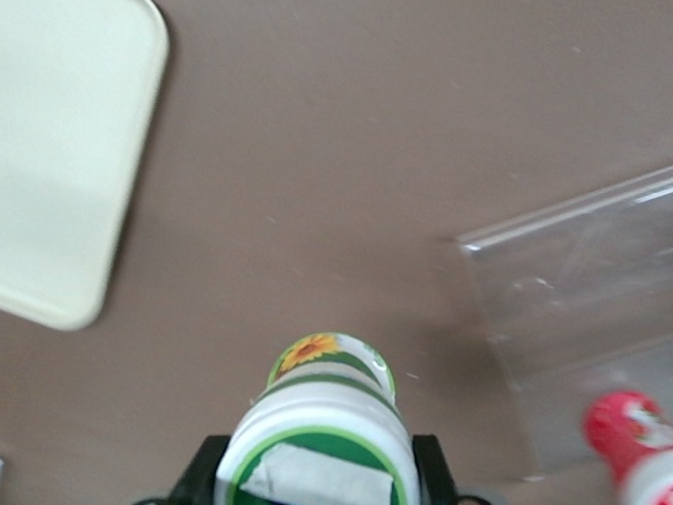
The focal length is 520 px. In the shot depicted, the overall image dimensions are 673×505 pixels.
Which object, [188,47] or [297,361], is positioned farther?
[188,47]

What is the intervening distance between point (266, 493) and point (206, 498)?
0.016 meters

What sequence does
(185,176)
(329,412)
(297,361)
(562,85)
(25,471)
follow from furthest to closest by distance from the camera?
(25,471)
(185,176)
(562,85)
(297,361)
(329,412)

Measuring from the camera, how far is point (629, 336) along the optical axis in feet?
1.362

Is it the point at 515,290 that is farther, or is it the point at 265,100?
the point at 515,290

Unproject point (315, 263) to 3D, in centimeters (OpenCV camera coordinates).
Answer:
(-1.6, 0.9, 41.5)

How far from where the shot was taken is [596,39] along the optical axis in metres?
0.361

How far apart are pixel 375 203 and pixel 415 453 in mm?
284

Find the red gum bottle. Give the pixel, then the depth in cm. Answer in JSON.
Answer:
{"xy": [668, 485], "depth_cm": 25.5}

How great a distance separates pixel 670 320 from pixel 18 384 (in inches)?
21.91

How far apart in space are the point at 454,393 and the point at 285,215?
20.8 centimetres

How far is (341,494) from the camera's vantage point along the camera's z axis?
0.129 metres

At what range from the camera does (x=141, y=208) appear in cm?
41.1

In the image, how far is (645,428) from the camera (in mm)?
294

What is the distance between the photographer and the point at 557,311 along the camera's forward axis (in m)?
0.414

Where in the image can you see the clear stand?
[647,288]

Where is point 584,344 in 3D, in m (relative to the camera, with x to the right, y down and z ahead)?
(0.205, 0.077, 0.419)

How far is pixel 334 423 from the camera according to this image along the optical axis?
12.9cm

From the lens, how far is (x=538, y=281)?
0.408m
